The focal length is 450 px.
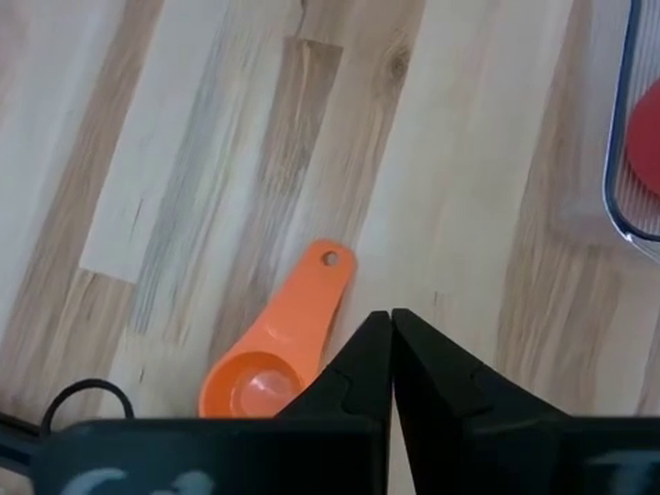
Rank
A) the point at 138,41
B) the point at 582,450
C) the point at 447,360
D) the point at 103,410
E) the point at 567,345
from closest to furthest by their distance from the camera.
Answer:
the point at 582,450
the point at 447,360
the point at 567,345
the point at 103,410
the point at 138,41

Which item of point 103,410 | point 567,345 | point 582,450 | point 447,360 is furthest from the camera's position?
point 103,410

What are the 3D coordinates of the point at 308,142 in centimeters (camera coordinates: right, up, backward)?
(-1.3, 6.7, -28.6)

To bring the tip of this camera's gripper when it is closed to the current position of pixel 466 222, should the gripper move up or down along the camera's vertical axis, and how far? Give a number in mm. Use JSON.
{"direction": "up", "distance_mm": 36}

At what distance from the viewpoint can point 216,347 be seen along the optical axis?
0.28 meters

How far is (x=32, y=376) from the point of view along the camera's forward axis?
29.8 cm

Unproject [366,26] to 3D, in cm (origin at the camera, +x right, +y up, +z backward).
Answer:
(2.4, 14.3, -28.8)

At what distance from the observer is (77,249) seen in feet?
0.99

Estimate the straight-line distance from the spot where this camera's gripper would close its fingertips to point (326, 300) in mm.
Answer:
148

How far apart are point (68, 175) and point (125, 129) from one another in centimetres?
5.0

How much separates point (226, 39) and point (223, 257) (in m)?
0.15

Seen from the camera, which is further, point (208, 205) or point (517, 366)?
point (208, 205)

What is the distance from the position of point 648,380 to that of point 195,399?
0.27 m

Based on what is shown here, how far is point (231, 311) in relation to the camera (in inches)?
11.12

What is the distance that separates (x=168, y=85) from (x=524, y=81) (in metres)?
0.23

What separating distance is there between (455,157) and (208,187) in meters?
0.16

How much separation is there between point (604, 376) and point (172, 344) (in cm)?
26.1

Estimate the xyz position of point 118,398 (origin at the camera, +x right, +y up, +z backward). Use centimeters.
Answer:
(-13.5, -9.6, -28.7)

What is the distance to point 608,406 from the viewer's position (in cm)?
24.6

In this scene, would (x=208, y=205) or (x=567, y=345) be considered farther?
(x=208, y=205)

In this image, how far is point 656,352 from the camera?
9.63 inches

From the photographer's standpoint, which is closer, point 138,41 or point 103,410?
point 103,410

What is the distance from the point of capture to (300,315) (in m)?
0.25

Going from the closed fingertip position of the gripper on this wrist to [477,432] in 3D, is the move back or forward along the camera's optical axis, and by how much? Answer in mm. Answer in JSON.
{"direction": "back", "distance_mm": 56}

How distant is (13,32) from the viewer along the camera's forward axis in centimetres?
32.4

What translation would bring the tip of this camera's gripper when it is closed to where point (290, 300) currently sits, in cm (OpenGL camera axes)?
(-3.7, -1.0, -14.7)

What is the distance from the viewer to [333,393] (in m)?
0.06
